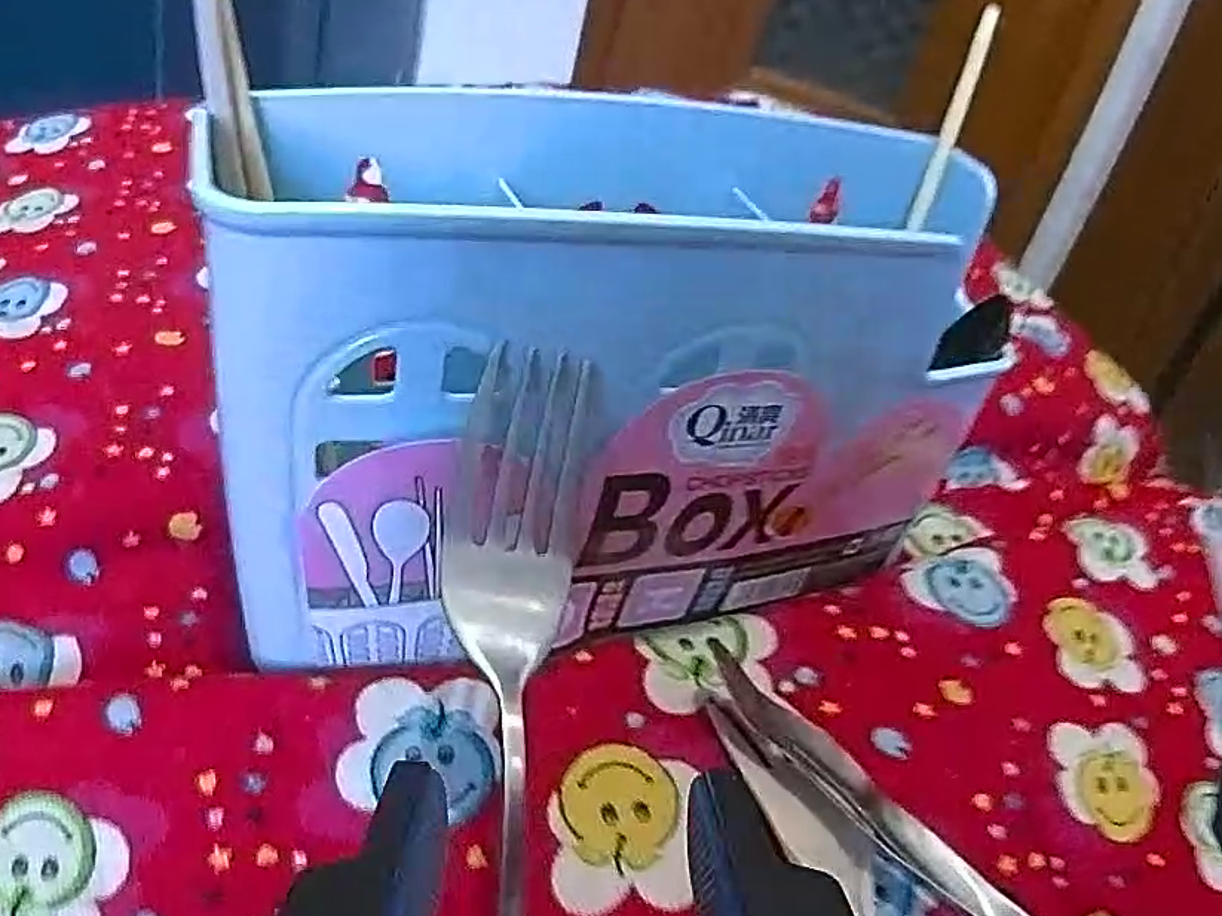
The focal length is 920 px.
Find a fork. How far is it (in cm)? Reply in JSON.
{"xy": [508, 538], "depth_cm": 16.2}
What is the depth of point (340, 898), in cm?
8.9
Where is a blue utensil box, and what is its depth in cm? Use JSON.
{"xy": [772, 411], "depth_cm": 18.4}
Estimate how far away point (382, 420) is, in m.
0.156
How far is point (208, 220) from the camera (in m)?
0.126
